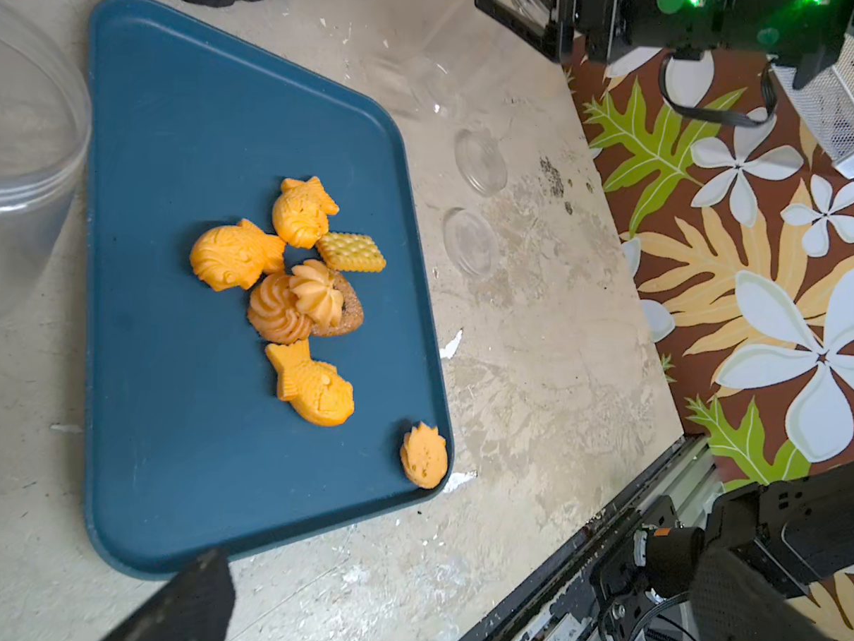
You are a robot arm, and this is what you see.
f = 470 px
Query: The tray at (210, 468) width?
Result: Roughly 8.6 inches.
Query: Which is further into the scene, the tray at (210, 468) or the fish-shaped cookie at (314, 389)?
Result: The fish-shaped cookie.
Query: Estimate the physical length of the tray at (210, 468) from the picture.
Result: Roughly 12.1 inches.
